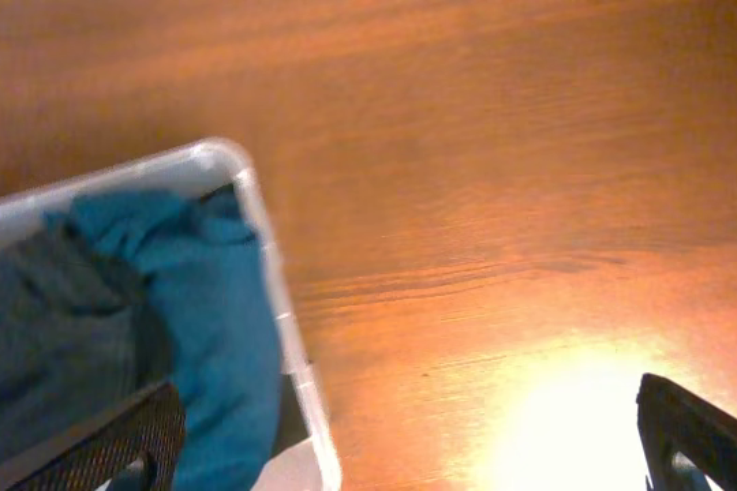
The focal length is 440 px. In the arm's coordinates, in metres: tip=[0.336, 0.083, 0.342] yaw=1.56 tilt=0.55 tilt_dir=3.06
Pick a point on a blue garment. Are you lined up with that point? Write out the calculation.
Blue garment: at (186, 240)
Where the gripper would land: (380, 320)
Error right in the image ≈ -0.136 m
Error up in the image ≈ 0.061 m
Image right, in the arm's axes = (cos(yaw), sin(yaw)) = (cos(1.56), sin(1.56)) = (0.011, 1.000)
Image up, in the arm's axes = (-sin(yaw), cos(yaw)) = (-1.000, 0.011)
Move = error right × image right + error up × image up = -0.136 × (0.011, 1.000) + 0.061 × (-1.000, 0.011) = (-0.062, -0.135) m
Goal = tip + move = (0.336, 0.083) + (-0.062, -0.135) = (0.274, -0.052) m
Distance to move = √((-0.062)² + (-0.135)²) = 0.149 m
Lined up (within 0.02 m)? 0.149 ≥ 0.02, so no
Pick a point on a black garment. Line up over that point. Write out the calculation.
Black garment: at (64, 341)
Where the gripper would land: (380, 320)
Error right in the image ≈ -0.219 m
Error up in the image ≈ -0.009 m
Image right, in the arm's axes = (cos(yaw), sin(yaw)) = (cos(1.56), sin(1.56)) = (0.011, 1.000)
Image up, in the arm's axes = (-sin(yaw), cos(yaw)) = (-1.000, 0.011)
Move = error right × image right + error up × image up = -0.219 × (0.011, 1.000) + (-0.009) × (-1.000, 0.011) = (0.007, -0.219) m
Goal = tip + move = (0.336, 0.083) + (0.007, -0.219) = (0.343, -0.136) m
Distance to move = √(0.007² + (-0.219)²) = 0.219 m
Lined up already (within 0.02 m)? 0.219 ≥ 0.02, so no
